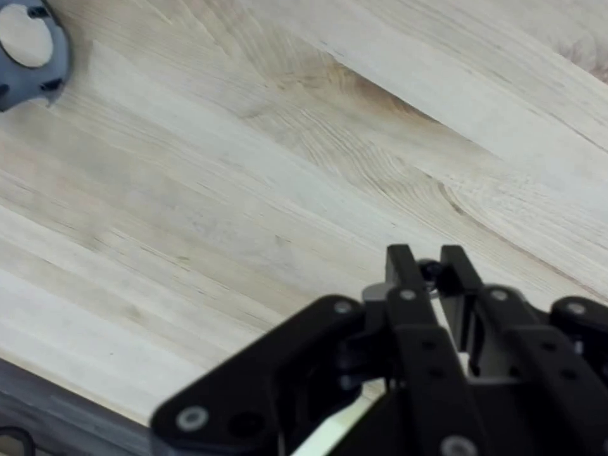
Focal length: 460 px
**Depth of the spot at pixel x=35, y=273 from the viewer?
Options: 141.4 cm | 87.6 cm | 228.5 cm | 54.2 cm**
54.2 cm

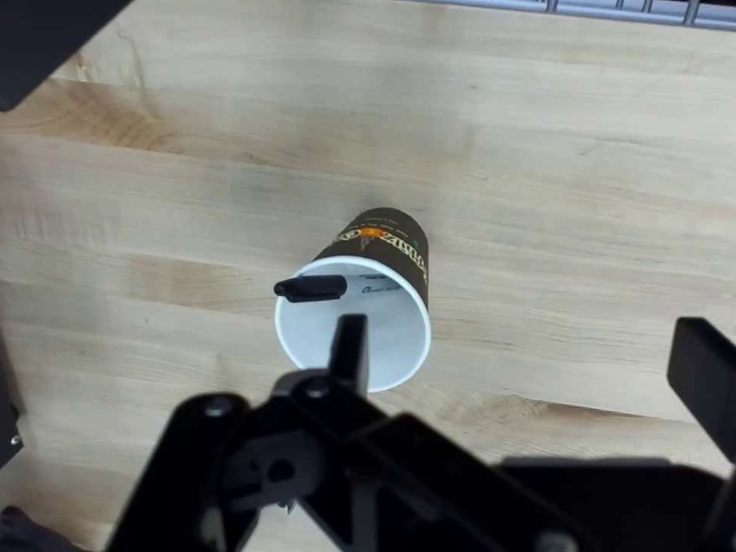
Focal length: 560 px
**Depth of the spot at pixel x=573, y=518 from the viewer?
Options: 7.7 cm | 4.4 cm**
7.7 cm

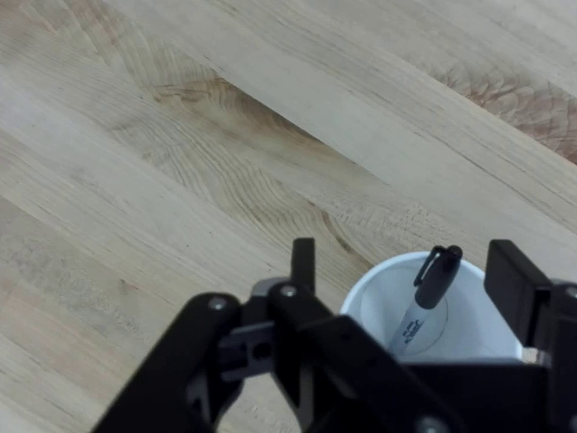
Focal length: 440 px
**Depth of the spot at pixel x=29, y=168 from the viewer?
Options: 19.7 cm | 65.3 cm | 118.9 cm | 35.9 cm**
35.9 cm

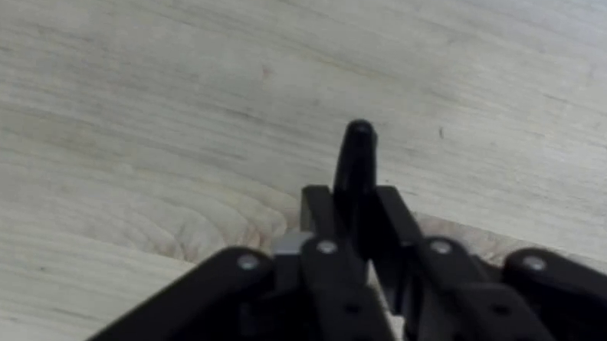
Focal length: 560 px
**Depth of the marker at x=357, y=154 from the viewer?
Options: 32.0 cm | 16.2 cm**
16.2 cm

